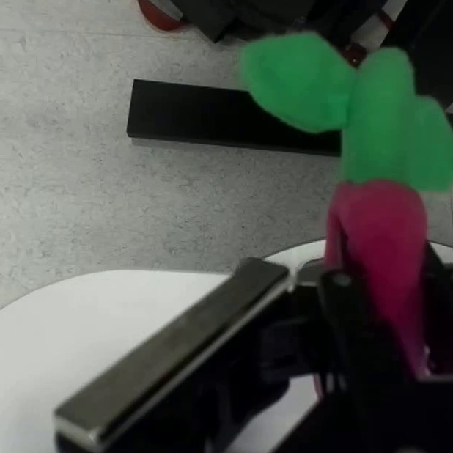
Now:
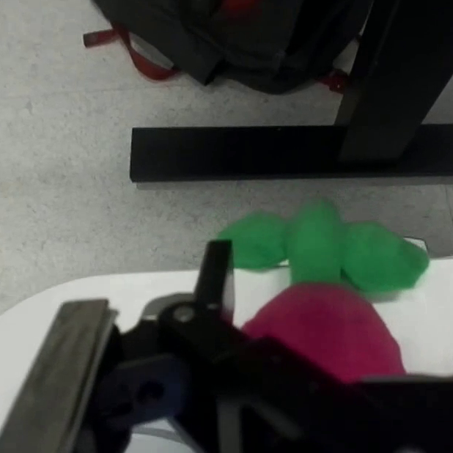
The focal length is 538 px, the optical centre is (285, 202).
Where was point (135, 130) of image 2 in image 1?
[136, 82]
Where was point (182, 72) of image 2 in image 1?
[192, 25]
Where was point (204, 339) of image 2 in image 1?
on the gripper
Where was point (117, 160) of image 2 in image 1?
[113, 110]
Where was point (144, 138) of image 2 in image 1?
[145, 92]
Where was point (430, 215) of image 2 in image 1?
[431, 206]
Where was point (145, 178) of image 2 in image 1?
[142, 134]
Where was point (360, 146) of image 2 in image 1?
hidden
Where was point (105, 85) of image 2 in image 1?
[107, 28]
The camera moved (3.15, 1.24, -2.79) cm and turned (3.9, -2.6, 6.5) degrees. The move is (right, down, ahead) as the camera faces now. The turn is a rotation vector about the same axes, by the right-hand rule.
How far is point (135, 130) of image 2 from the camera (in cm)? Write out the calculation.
Match in image 1: (136, 82)
Lens distortion: small
Without the rotation = (136, 82) rotated by (-3.9, 2.6, -6.5) degrees = (153, 137)
Disparity in x = 153 − 135 = 18 px
Pixels from centre = 153 − 285 = -132 px
Depth = (focal length × move right − pixels from centre × move ahead) / disparity = (538 × 3.15 − (-132) × (-2.79)) / 18 = (1694.7 − 368.28) / 18 = 1326.42 / 18 = 73.7 cm
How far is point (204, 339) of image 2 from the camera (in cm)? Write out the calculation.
Match in image 1: it moves with the camera, so can't triangulate
Depth ≈ 10.6 cm
